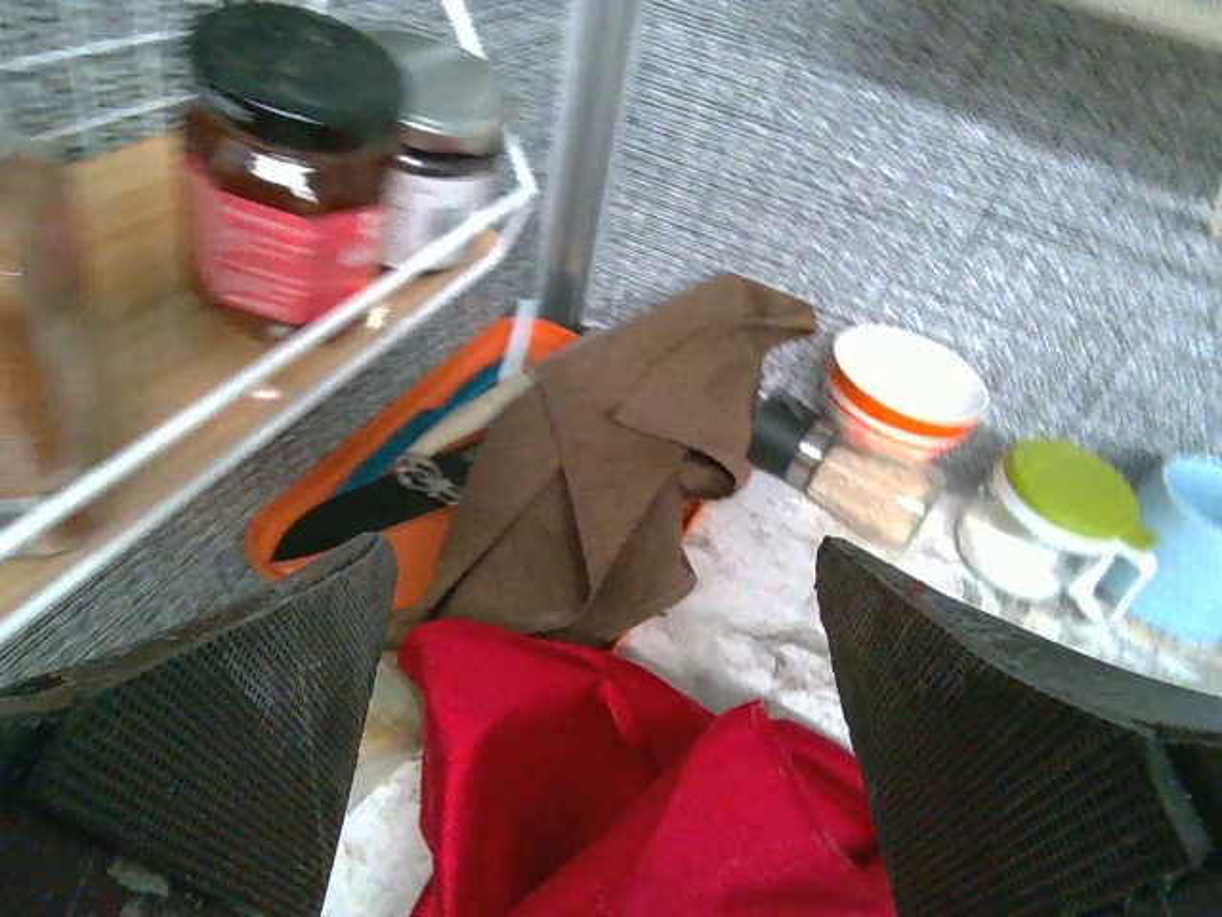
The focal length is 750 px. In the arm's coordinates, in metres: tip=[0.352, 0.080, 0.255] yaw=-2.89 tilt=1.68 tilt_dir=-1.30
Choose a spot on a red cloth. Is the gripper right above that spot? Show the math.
Red cloth: at (587, 793)
Spot straight below the gripper: (504, 886)
Gap right in the picture ≈ 0.034 m
Gap up in the picture ≈ 0.044 m
Picture right, in the arm's axes = (cos(yaw), sin(yaw)) = (cos(-2.89), sin(-2.89)) = (-0.969, -0.249)
Picture up, in the arm's axes = (-sin(yaw), cos(yaw)) = (0.249, -0.969)
Move = gap right × picture right + gap up × picture up = 0.034 × (-0.969, -0.249) + 0.044 × (0.249, -0.969) = (-0.022, -0.051) m
Goal = tip + move = (0.352, 0.080) + (-0.022, -0.051) = (0.330, 0.029) m
Distance to move = √((-0.022)² + (-0.051)²) = 0.056 m
Lined up (within 0.02 m)? 0.056 ≥ 0.02, so no
